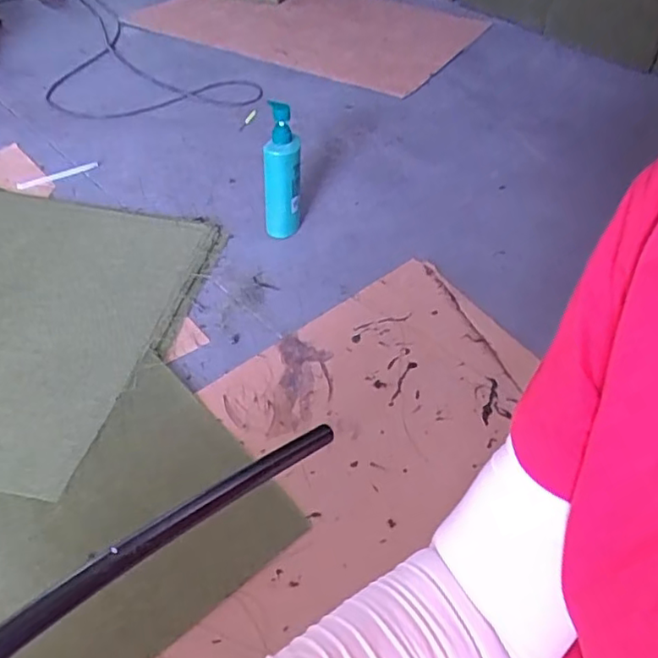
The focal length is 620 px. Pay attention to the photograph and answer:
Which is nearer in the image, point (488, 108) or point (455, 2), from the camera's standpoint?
point (488, 108)

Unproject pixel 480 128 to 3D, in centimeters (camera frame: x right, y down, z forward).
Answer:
(41.6, -54.9, 170.8)

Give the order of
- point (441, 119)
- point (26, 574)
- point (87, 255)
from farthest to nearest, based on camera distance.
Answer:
point (441, 119) → point (87, 255) → point (26, 574)

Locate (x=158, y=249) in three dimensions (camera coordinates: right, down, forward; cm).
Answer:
(-32.5, -15.2, 118.8)

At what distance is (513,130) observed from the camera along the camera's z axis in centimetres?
170.8

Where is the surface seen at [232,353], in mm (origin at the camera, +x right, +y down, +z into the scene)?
(-161, 41, 1034)

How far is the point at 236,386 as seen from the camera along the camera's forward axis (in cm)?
98.7

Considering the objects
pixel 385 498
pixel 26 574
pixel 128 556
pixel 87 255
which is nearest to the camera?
pixel 128 556

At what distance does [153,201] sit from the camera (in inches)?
52.63

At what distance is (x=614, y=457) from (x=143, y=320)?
35.62 inches

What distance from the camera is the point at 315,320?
1.087m

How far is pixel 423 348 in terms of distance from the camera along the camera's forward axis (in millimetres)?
1074

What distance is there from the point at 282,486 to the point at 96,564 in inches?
25.40

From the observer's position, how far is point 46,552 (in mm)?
766

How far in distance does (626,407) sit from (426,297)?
92.3cm

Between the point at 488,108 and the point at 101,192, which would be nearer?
the point at 101,192

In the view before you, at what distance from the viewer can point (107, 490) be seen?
32.54 inches

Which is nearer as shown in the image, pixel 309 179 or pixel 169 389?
pixel 169 389

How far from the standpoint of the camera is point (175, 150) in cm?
148.5

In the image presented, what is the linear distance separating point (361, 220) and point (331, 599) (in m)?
0.789

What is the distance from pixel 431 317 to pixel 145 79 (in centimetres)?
109.9

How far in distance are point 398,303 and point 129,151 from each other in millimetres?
757

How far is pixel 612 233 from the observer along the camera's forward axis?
0.899ft
